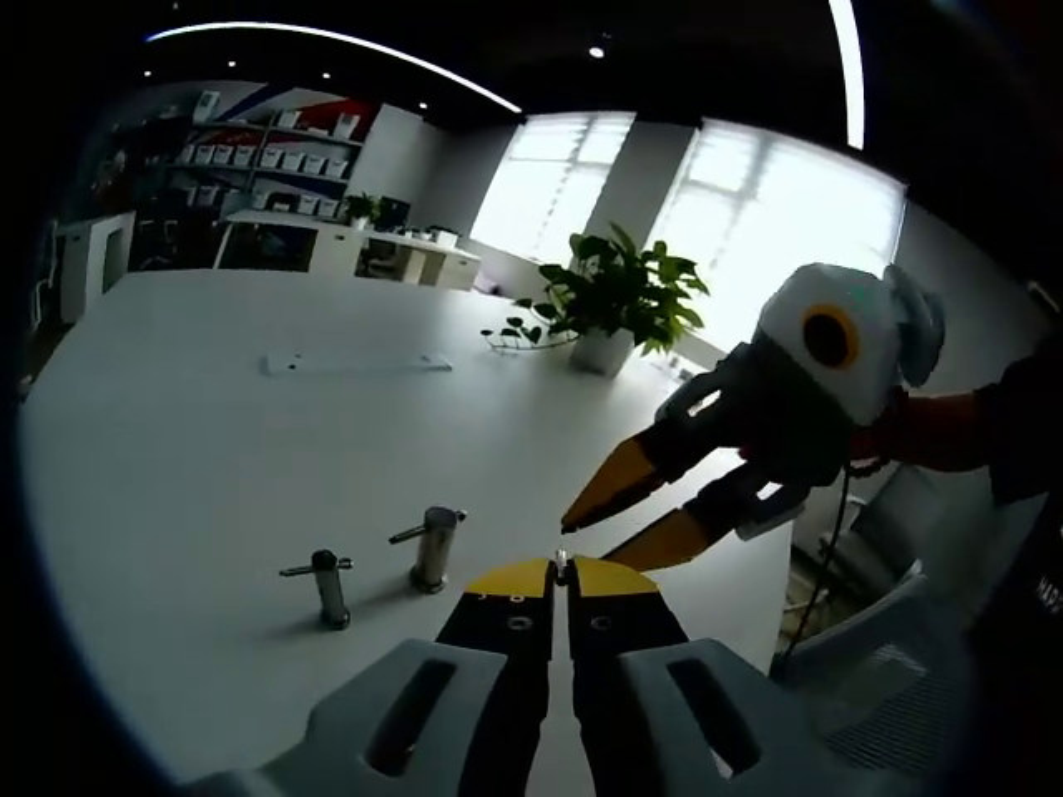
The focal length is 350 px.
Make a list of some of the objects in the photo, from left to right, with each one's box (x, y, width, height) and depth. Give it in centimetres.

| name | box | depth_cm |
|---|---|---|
| white desk | [214, 211, 266, 78] | 210.5 |
| white storage box | [302, 154, 24, 20] | 284.9 |
| green potted plant | [344, 193, 36, 36] | 237.9 |
| white window blind | [472, 113, 162, 151] | 319.6 |
| green potted plant | [482, 224, 226, 153] | 74.8 |
| white window blind | [651, 121, 254, 229] | 193.2 |

